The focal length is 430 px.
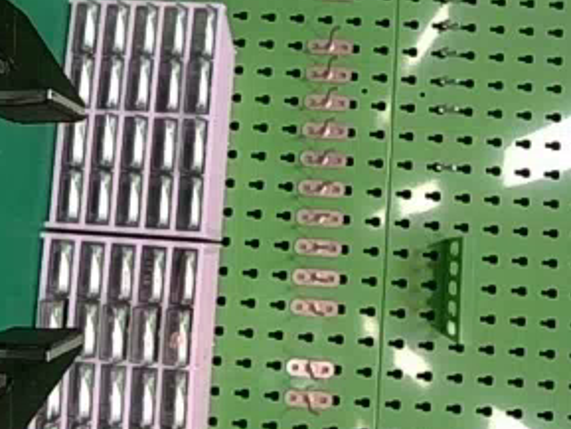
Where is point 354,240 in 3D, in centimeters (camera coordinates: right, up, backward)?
(11.3, -4.3, -70.7)

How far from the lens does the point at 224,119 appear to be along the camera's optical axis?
0.664 meters

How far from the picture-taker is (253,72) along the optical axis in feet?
2.402

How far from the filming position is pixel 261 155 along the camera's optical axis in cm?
73.3

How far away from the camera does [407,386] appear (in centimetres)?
68.4

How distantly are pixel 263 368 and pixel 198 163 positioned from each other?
1.151ft

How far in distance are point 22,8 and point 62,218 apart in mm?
255

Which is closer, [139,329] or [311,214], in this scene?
[139,329]

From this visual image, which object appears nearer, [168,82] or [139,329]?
[139,329]

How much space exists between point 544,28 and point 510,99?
13.8 cm

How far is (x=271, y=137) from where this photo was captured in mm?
721

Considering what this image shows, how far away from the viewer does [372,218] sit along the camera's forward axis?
0.715 m

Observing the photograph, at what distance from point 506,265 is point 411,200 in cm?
18.6

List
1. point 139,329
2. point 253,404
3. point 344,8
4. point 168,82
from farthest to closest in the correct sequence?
point 344,8
point 253,404
point 168,82
point 139,329

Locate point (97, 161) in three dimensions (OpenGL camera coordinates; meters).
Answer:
(-0.252, 0.072, -0.565)

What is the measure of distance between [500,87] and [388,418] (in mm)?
579

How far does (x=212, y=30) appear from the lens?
22.89 inches

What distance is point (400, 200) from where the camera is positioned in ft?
2.339

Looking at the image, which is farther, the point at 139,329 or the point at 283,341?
the point at 283,341

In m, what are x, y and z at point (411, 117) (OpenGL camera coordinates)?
(0.211, 0.162, -0.726)

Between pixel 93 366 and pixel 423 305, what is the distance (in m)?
0.502

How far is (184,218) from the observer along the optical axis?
0.561 m

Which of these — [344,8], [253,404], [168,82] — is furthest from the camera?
[344,8]
